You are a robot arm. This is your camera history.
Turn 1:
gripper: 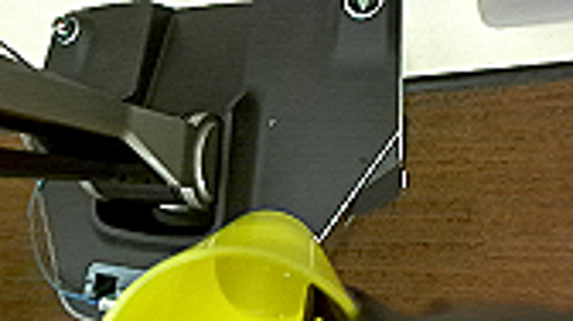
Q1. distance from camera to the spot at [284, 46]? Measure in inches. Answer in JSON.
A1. {"estimate_in": 18.1}

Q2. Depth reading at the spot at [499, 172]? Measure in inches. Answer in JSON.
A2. {"estimate_in": 32.8}

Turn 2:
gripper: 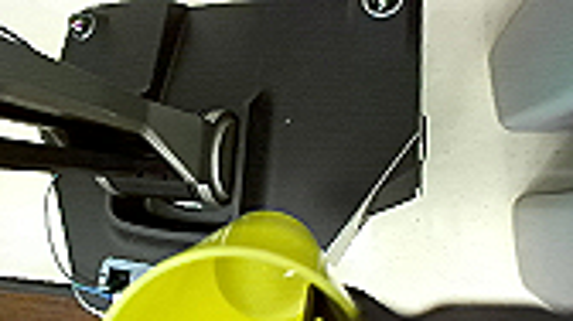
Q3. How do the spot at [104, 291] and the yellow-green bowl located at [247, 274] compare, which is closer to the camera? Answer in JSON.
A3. {"estimate": "yellow-green bowl located at [247, 274]"}

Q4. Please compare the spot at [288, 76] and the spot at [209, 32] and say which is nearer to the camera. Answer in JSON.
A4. {"estimate": "spot at [288, 76]"}

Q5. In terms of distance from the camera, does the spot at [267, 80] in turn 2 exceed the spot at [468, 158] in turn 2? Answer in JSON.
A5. {"estimate": false}

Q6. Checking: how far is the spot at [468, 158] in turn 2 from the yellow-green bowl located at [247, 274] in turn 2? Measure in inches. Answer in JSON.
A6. {"estimate_in": 25.0}

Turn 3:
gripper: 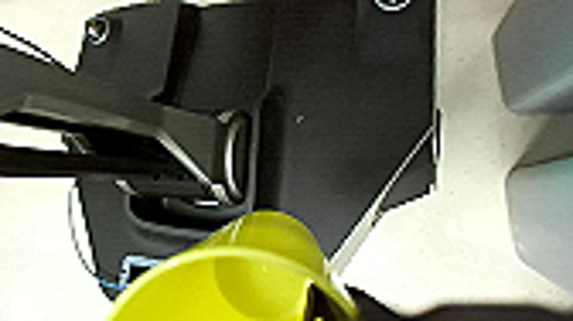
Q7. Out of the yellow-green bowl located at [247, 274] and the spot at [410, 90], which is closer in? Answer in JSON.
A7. {"estimate": "yellow-green bowl located at [247, 274]"}

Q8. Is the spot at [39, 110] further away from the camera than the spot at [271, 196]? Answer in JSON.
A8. {"estimate": false}

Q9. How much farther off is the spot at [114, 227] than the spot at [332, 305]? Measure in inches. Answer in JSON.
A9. {"estimate_in": 15.3}

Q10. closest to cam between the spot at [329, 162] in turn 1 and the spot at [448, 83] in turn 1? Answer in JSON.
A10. {"estimate": "spot at [329, 162] in turn 1"}

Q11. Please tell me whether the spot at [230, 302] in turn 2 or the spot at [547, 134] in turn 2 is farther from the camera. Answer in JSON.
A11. {"estimate": "spot at [547, 134] in turn 2"}

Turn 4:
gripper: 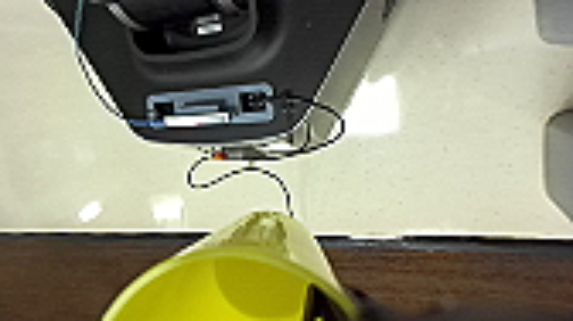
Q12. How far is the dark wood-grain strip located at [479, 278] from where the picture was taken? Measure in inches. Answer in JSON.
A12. {"estimate_in": 29.9}

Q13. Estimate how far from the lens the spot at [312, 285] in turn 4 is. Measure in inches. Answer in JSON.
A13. {"estimate_in": 5.2}

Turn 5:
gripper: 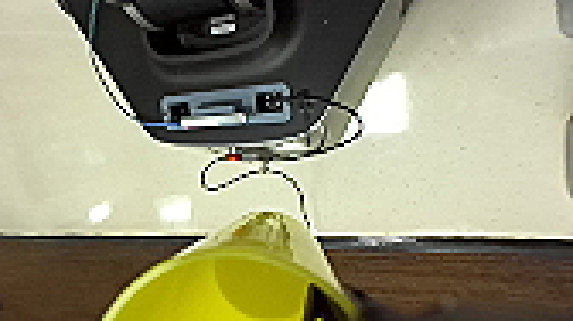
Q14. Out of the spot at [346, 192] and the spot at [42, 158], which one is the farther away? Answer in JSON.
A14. {"estimate": "spot at [42, 158]"}

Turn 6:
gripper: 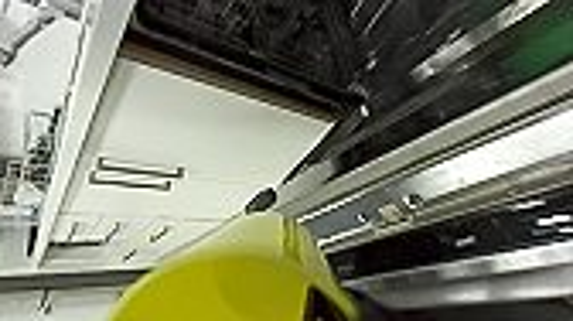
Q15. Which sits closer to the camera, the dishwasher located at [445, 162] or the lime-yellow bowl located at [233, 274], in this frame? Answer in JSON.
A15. {"estimate": "lime-yellow bowl"}

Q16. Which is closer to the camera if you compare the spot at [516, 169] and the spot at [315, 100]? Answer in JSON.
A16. {"estimate": "spot at [516, 169]"}

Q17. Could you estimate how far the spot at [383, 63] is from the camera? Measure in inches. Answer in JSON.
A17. {"estimate_in": 32.9}

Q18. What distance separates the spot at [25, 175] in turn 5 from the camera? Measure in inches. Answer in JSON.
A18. {"estimate_in": 48.1}

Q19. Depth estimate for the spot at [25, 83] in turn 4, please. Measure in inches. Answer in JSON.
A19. {"estimate_in": 41.2}

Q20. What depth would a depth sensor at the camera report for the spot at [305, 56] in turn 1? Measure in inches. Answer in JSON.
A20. {"estimate_in": 17.7}

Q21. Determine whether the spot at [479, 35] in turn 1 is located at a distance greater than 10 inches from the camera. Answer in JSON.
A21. {"estimate": true}

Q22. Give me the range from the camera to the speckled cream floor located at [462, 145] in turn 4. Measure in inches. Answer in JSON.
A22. {"estimate_in": 26.9}

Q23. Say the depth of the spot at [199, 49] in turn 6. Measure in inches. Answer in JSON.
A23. {"estimate_in": 23.9}

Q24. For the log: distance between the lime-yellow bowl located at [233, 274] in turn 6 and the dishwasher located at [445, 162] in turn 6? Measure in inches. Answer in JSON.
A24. {"estimate_in": 5.9}

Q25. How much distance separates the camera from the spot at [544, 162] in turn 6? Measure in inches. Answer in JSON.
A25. {"estimate_in": 7.6}

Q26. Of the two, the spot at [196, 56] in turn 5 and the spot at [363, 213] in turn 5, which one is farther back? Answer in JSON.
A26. {"estimate": "spot at [363, 213] in turn 5"}

